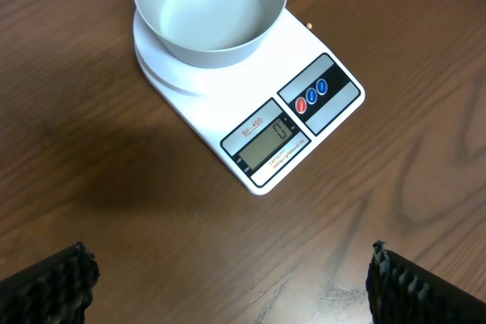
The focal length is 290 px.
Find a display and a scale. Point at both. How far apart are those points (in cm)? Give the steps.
Display: at (277, 134), depth ≈ 26.9 cm
Scale: at (263, 107), depth ≈ 27.0 cm
Offset in the image plane ≈ 2.8 cm
Depth offset = 27.0 − 26.9 = 0.1 cm
Straight-line distance = √(offset in the image plane² + depth offset²) = √(2.8² + 0.1²) = 2.8 cm
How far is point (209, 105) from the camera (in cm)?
26.7
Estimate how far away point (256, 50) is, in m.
0.271
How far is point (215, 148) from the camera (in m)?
0.260
